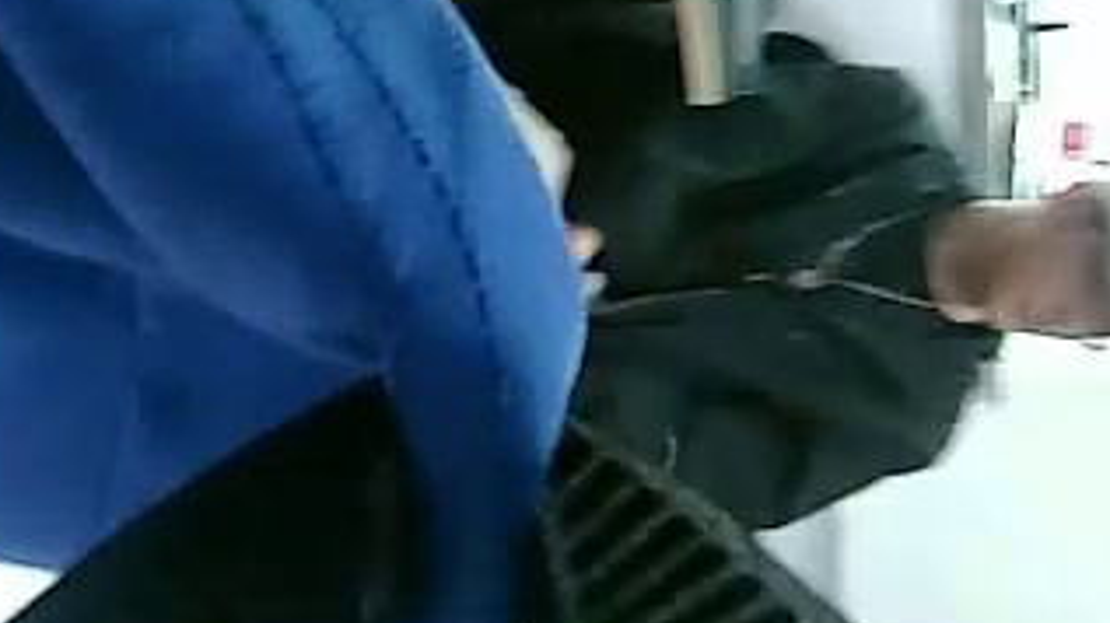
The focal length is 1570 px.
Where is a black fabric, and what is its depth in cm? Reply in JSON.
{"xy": [782, 400], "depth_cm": 166.4}
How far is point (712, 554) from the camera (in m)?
0.11
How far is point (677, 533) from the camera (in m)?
0.11
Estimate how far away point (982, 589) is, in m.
2.88
